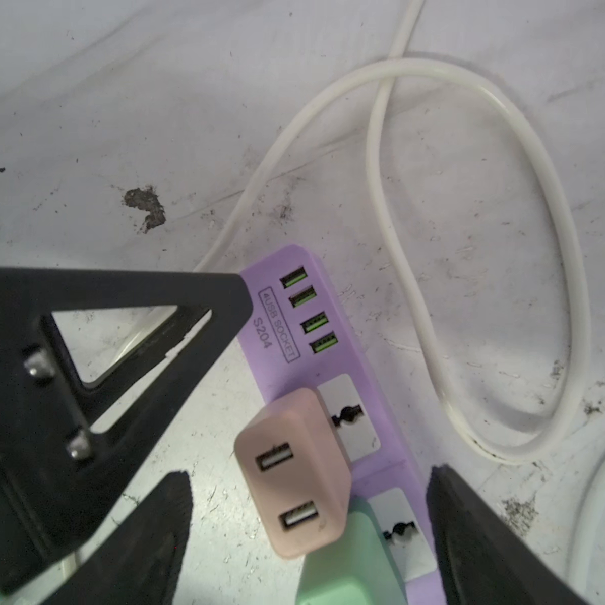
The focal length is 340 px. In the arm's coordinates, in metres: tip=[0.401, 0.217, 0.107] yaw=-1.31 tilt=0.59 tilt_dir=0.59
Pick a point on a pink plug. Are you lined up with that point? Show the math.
Pink plug: pixel (292, 472)
Going straight down, the gripper lands at: (312, 463)
Offset right in the picture ≈ -0.006 m
Offset up in the picture ≈ -0.004 m
Picture right, in the arm's axes = (cos(yaw), sin(yaw)) = (cos(-1.31), sin(-1.31)) = (0.258, -0.966)
Picture up, in the arm's axes = (-sin(yaw), cos(yaw)) = (0.966, 0.258)
Move = offset right * picture right + offset up * picture up = -0.006 * (0.258, -0.966) + (-0.004) * (0.966, 0.258) = (-0.005, 0.005) m
Target = tip + move = (0.401, 0.217) + (-0.005, 0.005) = (0.396, 0.222) m
Length of the move = sqrt((-0.005)^2 + 0.005^2) = 0.007 m
Lined up (within 0.02 m)? 0.007 < 0.02, so yes
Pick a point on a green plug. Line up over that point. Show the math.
Green plug: pixel (351, 566)
Going straight down, the gripper lands at: (312, 463)
Offset right in the picture ≈ 0.012 m
Offset up in the picture ≈ -0.030 m
Picture right, in the arm's axes = (cos(yaw), sin(yaw)) = (cos(-1.31), sin(-1.31)) = (0.258, -0.966)
Picture up, in the arm's axes = (-sin(yaw), cos(yaw)) = (0.966, 0.258)
Move = offset right * picture right + offset up * picture up = 0.012 * (0.258, -0.966) + (-0.030) * (0.966, 0.258) = (-0.026, -0.019) m
Target = tip + move = (0.401, 0.217) + (-0.026, -0.019) = (0.375, 0.198) m
Length of the move = sqrt((-0.026)^2 + (-0.019)^2) = 0.032 m
Already lined up (within 0.02 m)? 0.032 >= 0.02, so no
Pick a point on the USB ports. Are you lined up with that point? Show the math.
USB ports: pixel (303, 298)
Going straight down, the gripper lands at: (312, 463)
Offset right in the picture ≈ -0.012 m
Offset up in the picture ≈ 0.053 m
Picture right, in the arm's axes = (cos(yaw), sin(yaw)) = (cos(-1.31), sin(-1.31)) = (0.258, -0.966)
Picture up, in the arm's axes = (-sin(yaw), cos(yaw)) = (0.966, 0.258)
Move = offset right * picture right + offset up * picture up = -0.012 * (0.258, -0.966) + 0.053 * (0.966, 0.258) = (0.048, 0.025) m
Target = tip + move = (0.401, 0.217) + (0.048, 0.025) = (0.449, 0.242) m
Length of the move = sqrt(0.048^2 + 0.025^2) = 0.054 m
Lined up (within 0.02 m)? 0.054 >= 0.02, so no
